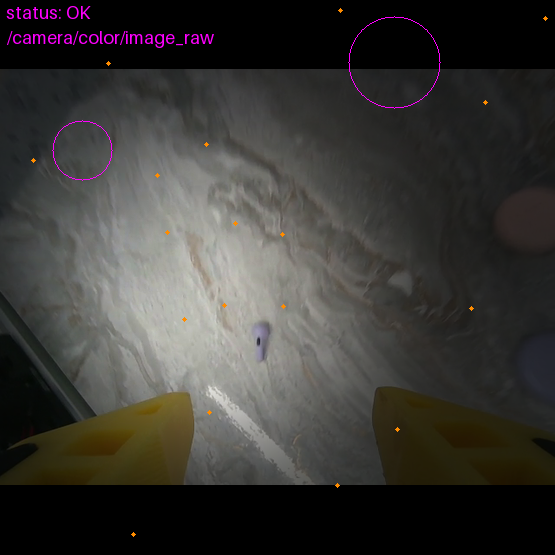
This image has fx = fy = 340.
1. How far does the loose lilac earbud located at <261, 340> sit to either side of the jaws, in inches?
Left 0.6 inches
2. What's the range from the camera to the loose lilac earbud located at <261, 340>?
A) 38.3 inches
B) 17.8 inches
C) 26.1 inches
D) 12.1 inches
D) 12.1 inches
